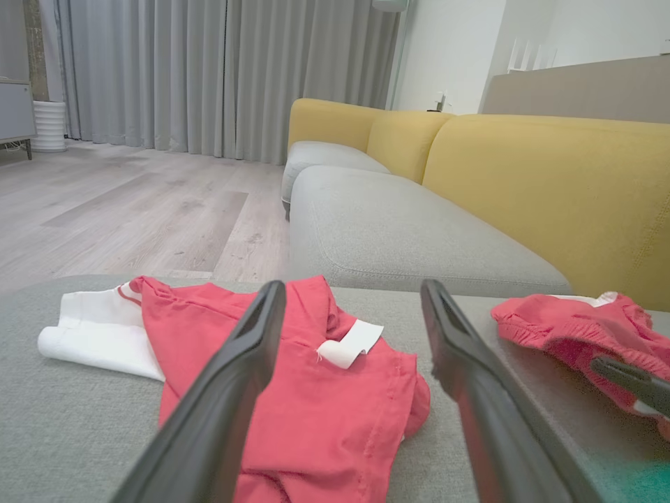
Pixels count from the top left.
Operator: How far is the spot at 252,255 beyond the spot at 648,217 as seen from the camera?
A. 0.41 meters
B. 1.52 meters
C. 0.79 meters
Robot: C
Operator: Depth estimate for the spot at 467,102, please.
A. 0.99 meters
B. 1.87 meters
Robot: B
Operator: Estimate the distance between the camera and the spot at 412,88.
A. 2.76 meters
B. 1.29 meters
C. 5.92 meters
Robot: A
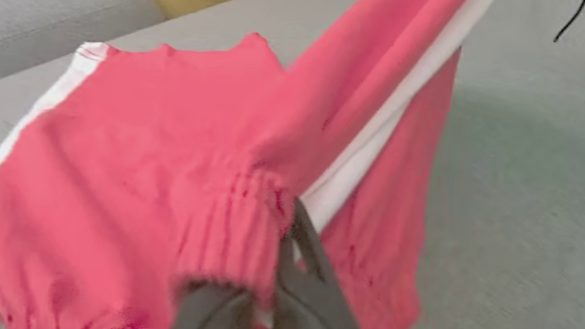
Operator: How far is the spot at 177,102 beyond the spot at 447,249 as seen from the camera?
A. 0.06 meters
B. 0.03 meters
C. 0.12 meters
Robot: A
Operator: Depth estimate for the spot at 240,87, please.
A. 0.69 meters
B. 0.07 meters
C. 0.15 meters
D. 0.32 meters
Robot: D
Operator: Estimate the distance between the camera and the spot at 574,169.
A. 0.33 meters
B. 0.08 meters
C. 0.04 meters
D. 0.16 meters
Robot: A
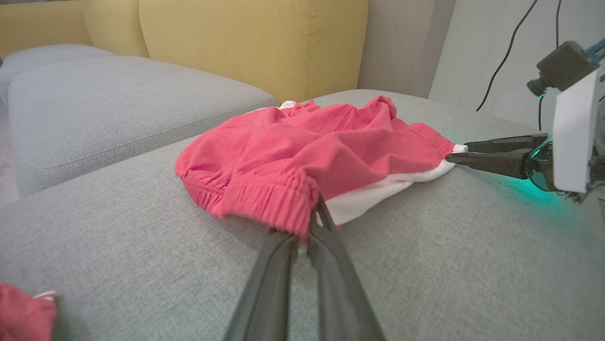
Operator: Depth estimate for the spot at 367,53, please.
A. 0.33 meters
B. 0.51 meters
C. 0.77 meters
D. 1.18 meters
Robot: C
Operator: Estimate the distance between the camera and the spot at 124,219.
A. 0.43 meters
B. 0.28 meters
C. 0.18 meters
Robot: C
